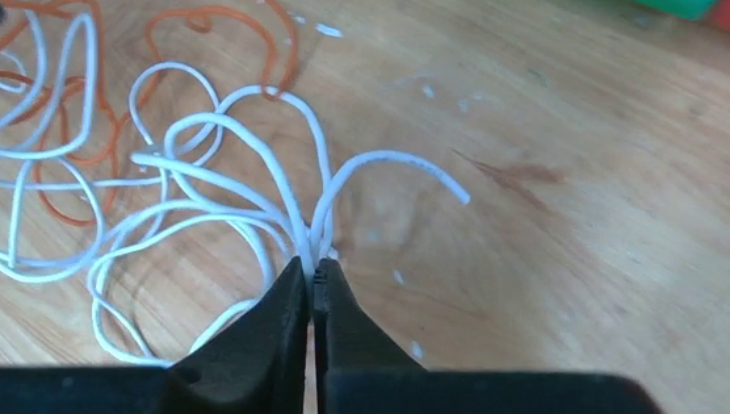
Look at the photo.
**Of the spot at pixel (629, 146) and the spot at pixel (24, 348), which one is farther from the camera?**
Probably the spot at pixel (24, 348).

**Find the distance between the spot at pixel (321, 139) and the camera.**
0.17 meters or so.

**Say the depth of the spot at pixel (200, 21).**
It's about 0.19 meters away.

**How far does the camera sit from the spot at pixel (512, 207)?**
It's about 0.16 meters away.

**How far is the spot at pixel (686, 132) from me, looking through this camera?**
0.15 meters from the camera.

